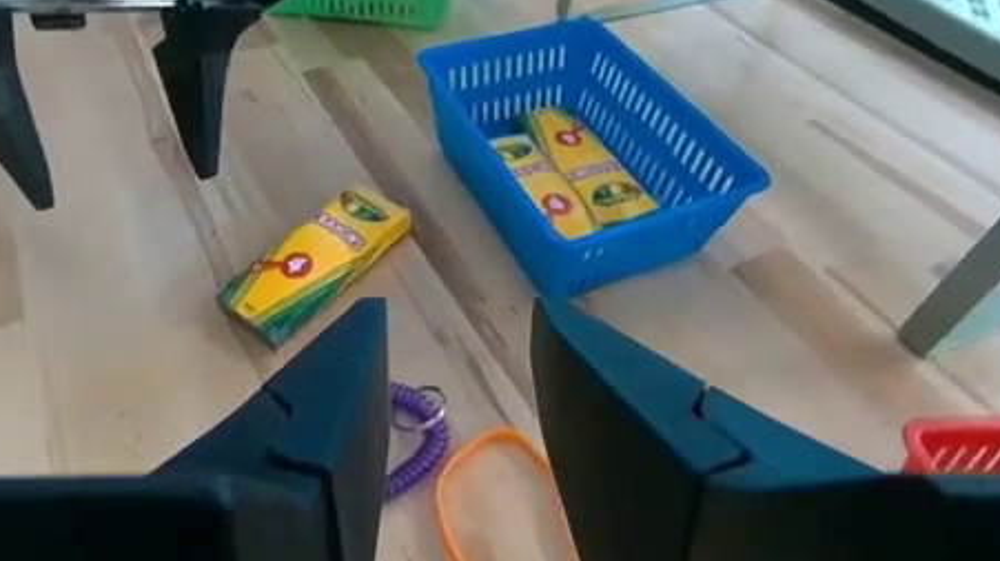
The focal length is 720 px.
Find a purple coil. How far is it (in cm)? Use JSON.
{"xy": [413, 400], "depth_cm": 29.0}
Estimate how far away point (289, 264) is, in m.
0.33
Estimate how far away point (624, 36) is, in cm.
51.5
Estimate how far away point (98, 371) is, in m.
0.30
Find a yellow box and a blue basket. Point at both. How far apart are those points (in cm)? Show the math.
Yellow box: at (309, 269), depth ≈ 33.2 cm
Blue basket: at (559, 65), depth ≈ 42.2 cm
Offset in the image plane ≈ 17.4 cm
Depth offset = 42.2 - 33.2 = 9.0 cm
Straight-line distance = sqrt(offset in the image plane^2 + depth offset^2) = sqrt(17.4^2 + 9.0^2) = 19.6 cm
